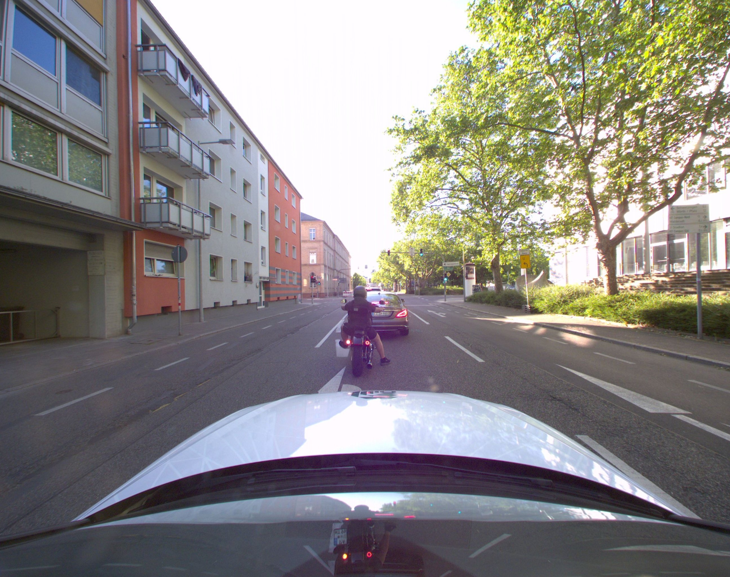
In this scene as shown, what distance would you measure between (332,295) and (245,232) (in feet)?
127

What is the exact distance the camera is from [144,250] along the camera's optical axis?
1018cm

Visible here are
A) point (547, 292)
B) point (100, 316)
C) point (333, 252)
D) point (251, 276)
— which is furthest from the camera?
point (333, 252)

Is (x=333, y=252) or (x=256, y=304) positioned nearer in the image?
(x=256, y=304)

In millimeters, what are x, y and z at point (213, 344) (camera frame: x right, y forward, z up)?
(-4778, 8330, -1718)

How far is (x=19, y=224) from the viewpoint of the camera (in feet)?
23.5

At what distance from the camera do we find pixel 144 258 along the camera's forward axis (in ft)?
33.2

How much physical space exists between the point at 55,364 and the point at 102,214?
4227mm

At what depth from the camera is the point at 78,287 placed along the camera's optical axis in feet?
29.7

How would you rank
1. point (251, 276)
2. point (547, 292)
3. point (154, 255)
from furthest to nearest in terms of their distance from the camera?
1. point (251, 276)
2. point (547, 292)
3. point (154, 255)

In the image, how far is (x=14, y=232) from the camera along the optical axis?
706cm

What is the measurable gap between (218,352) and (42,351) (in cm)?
462

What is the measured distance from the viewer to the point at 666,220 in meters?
7.19

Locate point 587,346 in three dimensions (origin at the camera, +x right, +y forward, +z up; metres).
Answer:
(5.60, 7.03, -1.52)

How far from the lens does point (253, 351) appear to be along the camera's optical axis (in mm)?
7165

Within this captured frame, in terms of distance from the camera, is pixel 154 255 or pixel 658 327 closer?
pixel 658 327

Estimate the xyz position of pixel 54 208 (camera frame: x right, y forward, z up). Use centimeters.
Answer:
(-774, 671, 189)

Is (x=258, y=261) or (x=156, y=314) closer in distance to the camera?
(x=156, y=314)

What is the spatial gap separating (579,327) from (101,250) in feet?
53.8

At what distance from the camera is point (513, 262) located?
21328 millimetres

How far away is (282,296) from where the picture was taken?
2522 centimetres

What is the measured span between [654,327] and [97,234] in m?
17.9

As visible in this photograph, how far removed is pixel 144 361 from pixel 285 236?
21.1 m
